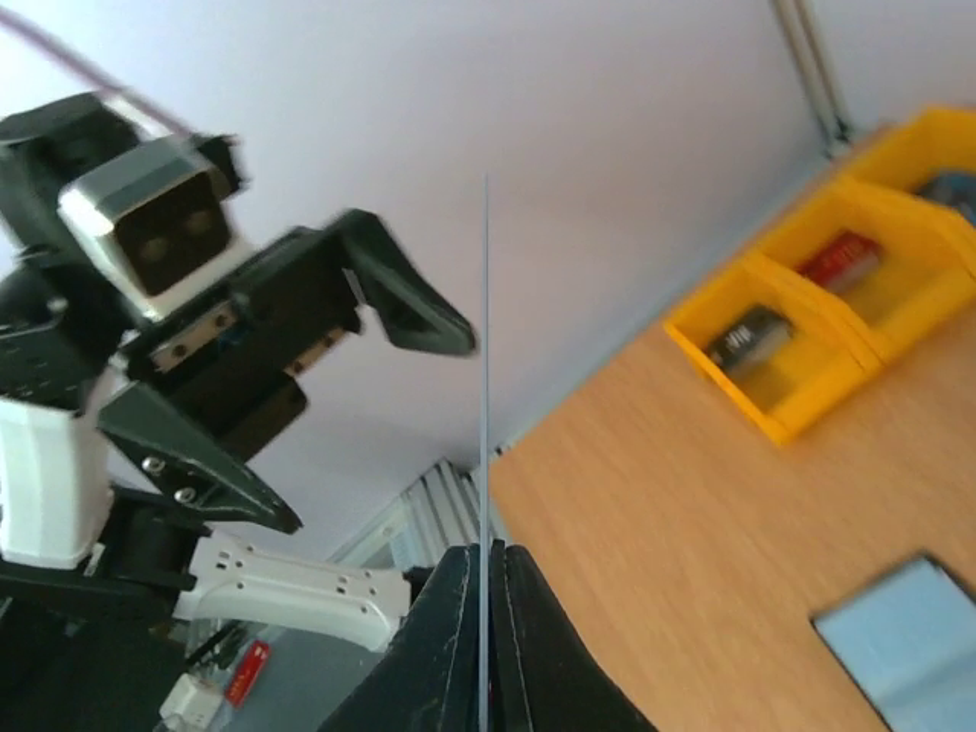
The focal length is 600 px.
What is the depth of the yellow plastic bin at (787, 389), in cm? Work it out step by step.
Physical size ≈ 18.6 cm
Edges: (706, 283), (832, 406)
Apparent size = √((832 − 706)² + (406 − 283)²) = 176 px
Distance = focal length × physical size ÷ apparent size = 600 × 18.6 ÷ 176 = 63.4 cm
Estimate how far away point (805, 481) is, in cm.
55.5
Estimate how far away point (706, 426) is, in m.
0.658
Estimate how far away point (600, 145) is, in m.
0.743
